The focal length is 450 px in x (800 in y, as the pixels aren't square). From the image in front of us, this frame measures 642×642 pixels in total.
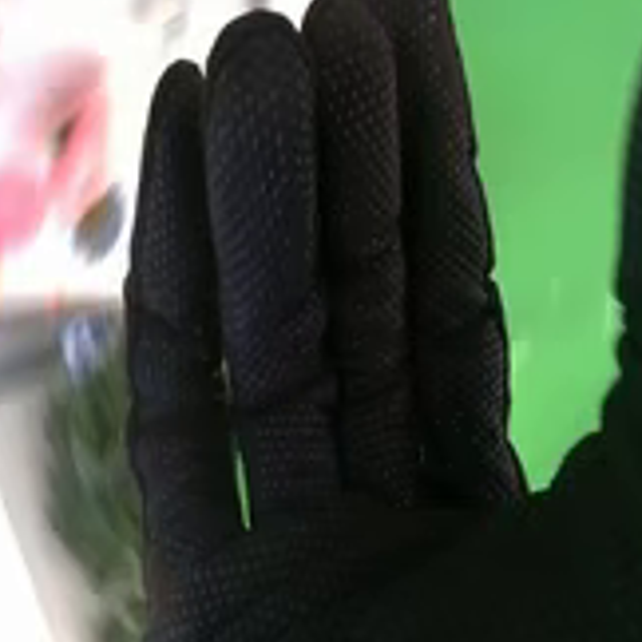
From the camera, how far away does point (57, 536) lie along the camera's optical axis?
270.9 centimetres

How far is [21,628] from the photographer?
8.340 ft

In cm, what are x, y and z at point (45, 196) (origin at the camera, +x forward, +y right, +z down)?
(26.0, -15.3, -4.0)

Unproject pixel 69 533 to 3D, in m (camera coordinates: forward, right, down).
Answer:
(2.746, -1.449, 0.685)

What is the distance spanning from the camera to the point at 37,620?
2591 millimetres

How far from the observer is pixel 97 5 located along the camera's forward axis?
0.679 ft

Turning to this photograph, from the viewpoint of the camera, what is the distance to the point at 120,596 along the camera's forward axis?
2837 mm

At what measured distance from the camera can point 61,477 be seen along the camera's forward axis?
2.750 meters

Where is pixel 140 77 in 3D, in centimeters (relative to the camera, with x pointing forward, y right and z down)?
(25.8, -10.2, -7.8)

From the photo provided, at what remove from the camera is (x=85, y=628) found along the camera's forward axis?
2.731 m

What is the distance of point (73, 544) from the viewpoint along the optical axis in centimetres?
274.6

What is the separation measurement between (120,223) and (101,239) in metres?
0.014

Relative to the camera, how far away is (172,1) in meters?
0.235
